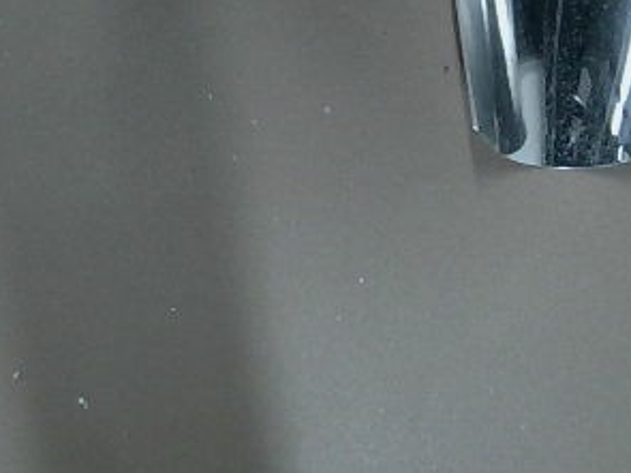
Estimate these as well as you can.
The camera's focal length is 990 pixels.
depth at point 120,437: 37.6cm
camera range to point 321,168: 35.9cm
distance camera to point 373,394: 36.7cm
point 358,123 depth estimate: 35.6cm
sensor-to-point 315,232 distance: 36.2cm
distance from camera to point 99,429: 37.6cm
